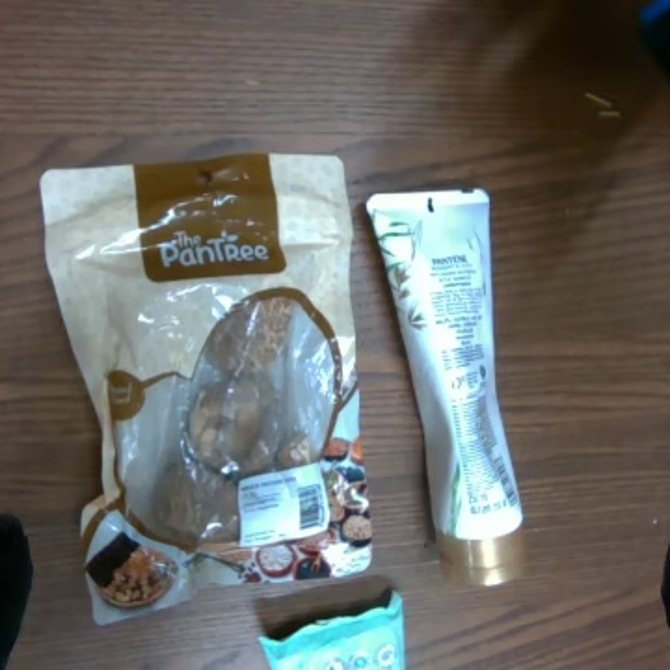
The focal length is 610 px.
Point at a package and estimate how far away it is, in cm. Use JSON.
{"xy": [200, 248], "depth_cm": 29.6}
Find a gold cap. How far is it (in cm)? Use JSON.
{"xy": [481, 561], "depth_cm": 31.1}
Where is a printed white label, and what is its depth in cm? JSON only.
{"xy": [283, 495], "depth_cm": 31.5}
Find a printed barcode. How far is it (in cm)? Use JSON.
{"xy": [311, 520], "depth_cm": 32.0}
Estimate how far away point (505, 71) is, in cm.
35.5
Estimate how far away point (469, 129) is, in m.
0.35
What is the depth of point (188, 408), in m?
0.30
